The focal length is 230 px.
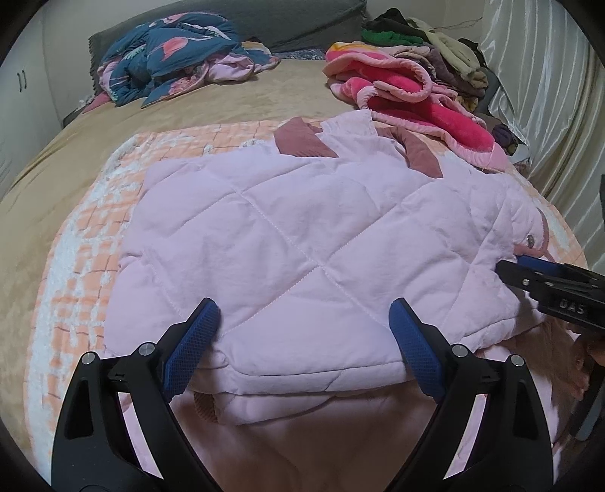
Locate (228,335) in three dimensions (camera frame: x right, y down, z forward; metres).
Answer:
(-0.034, 0.043, 0.096)

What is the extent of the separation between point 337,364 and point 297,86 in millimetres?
780

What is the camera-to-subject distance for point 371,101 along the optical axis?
46.8cm

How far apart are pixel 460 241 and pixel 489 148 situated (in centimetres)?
39.6

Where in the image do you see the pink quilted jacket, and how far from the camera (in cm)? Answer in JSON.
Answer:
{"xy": [302, 242], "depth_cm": 12.7}

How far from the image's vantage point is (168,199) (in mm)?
150

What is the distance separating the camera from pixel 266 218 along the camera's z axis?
0.137 m

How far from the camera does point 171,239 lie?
0.126m

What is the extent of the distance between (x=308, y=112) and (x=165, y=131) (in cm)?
33.4

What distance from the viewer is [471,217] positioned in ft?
0.496

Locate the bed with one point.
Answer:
[68,162]

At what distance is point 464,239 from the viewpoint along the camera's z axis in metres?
0.136

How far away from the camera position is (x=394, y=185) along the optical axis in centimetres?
16.4

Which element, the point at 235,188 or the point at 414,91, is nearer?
the point at 235,188

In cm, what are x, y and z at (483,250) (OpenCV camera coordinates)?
(13.7, 0.7, 13.7)

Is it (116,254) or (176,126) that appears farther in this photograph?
(176,126)

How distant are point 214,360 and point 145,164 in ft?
1.205

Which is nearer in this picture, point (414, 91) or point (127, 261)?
point (127, 261)

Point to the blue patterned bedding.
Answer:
[177, 56]

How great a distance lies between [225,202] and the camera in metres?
0.145
